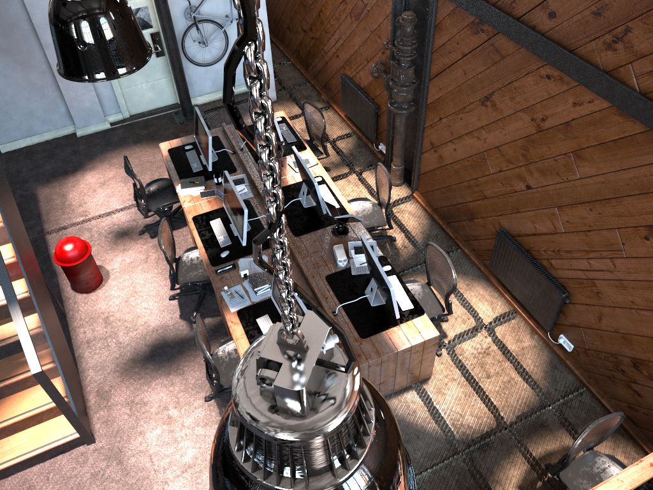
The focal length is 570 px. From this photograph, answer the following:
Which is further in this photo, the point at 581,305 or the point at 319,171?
the point at 319,171

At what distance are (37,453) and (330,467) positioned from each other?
203 inches

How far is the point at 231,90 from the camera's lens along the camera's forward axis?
1.66ft

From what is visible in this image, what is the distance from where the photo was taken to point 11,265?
15.9ft

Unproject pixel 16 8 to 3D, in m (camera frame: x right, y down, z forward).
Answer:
(-4.12, -3.14, 7.51)

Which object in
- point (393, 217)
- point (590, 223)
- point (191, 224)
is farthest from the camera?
point (393, 217)

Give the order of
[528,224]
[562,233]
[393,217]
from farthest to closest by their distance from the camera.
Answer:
1. [393,217]
2. [528,224]
3. [562,233]

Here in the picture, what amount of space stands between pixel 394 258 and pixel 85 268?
3581 mm

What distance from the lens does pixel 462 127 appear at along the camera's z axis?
6.10m

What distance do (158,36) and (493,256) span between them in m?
5.93

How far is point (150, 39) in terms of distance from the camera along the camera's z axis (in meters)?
8.54

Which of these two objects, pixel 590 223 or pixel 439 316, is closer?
pixel 590 223

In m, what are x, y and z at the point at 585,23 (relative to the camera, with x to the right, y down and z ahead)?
(1.92, -1.63, 4.18)

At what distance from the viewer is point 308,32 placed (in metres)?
9.18

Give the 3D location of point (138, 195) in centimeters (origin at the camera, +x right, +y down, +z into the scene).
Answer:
(-227, -60, 684)

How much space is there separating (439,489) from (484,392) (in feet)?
3.57

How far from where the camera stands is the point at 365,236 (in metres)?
6.09

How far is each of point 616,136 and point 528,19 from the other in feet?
4.07

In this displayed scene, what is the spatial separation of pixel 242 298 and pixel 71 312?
89.4 inches

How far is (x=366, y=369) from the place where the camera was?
5.06m

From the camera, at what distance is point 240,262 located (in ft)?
19.3

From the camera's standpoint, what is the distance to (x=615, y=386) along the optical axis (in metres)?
5.25

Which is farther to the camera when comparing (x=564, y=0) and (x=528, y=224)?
(x=528, y=224)
